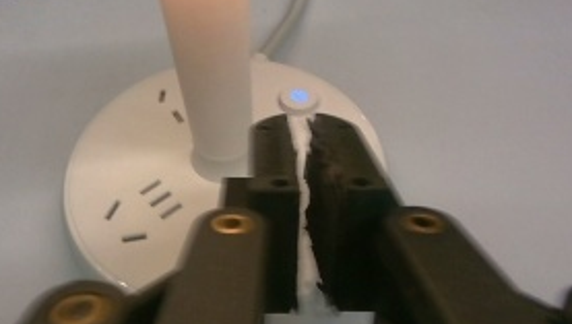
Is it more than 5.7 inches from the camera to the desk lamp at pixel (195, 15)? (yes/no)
No

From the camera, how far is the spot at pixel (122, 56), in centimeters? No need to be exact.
Around 24 centimeters

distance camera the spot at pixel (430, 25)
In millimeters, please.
Around 267 millimeters

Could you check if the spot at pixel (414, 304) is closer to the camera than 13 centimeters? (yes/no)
Yes

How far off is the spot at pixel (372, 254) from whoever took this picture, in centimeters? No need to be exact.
Around 8 centimeters

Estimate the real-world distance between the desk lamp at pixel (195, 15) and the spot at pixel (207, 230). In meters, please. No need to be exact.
Around 0.06 meters

